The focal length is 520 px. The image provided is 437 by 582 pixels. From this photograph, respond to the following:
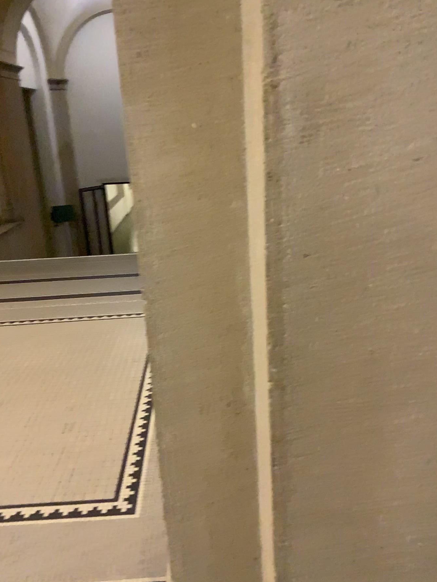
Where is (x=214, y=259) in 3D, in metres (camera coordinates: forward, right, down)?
(0.85, -0.01, -0.05)

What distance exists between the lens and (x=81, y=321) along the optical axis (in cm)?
431

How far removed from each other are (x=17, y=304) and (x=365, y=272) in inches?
181

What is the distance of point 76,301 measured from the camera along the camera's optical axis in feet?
15.6

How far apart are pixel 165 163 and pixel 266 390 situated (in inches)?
15.3

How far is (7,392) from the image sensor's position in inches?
127

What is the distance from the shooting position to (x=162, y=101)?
2.53ft

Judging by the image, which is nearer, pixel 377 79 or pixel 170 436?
pixel 377 79

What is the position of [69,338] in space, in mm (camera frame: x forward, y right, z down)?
(3993, -1139, 364)

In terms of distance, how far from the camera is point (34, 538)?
2075 mm

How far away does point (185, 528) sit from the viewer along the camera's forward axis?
103 cm

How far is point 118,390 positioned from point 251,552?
88.0 inches

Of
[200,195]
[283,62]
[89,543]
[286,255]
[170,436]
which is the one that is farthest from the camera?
[89,543]

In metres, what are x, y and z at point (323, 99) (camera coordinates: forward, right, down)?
(0.61, 0.12, -0.23)

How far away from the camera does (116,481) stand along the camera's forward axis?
2.32m

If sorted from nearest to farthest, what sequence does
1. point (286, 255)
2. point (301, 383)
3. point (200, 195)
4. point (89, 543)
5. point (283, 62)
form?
point (283, 62) → point (286, 255) → point (301, 383) → point (200, 195) → point (89, 543)

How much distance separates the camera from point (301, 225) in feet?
2.16

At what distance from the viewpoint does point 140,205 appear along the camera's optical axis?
32.3 inches

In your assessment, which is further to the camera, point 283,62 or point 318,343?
point 318,343

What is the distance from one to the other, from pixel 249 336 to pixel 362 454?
251mm

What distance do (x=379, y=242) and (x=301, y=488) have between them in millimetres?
386

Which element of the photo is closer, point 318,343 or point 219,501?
point 318,343

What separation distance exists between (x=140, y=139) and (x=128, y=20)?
16 cm
